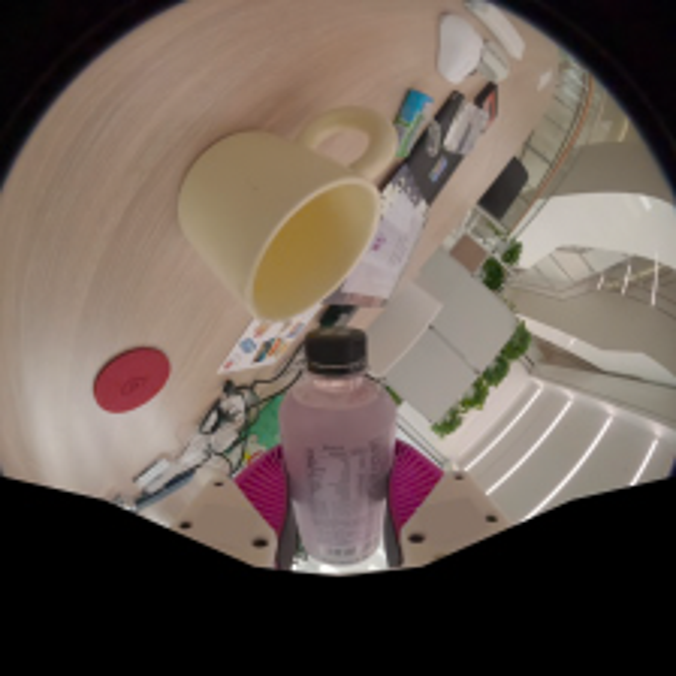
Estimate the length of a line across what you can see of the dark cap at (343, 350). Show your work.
Actual span ≈ 2.3 cm
Edge pixels: (306, 350), (366, 350)
Span in pixels = 366 - 306 = 60 px
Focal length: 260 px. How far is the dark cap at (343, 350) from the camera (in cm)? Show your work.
Depth = focal length * actual span / span in pixels = 260 * 2.3 / 60 = 10.0 cm
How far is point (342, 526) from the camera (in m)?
0.104
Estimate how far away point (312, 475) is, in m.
0.099
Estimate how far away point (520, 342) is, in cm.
259.7
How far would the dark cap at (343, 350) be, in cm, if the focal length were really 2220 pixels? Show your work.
Depth = focal length * actual span / span in pixels = 2220 * 2.3 / 60 = 85.1 cm
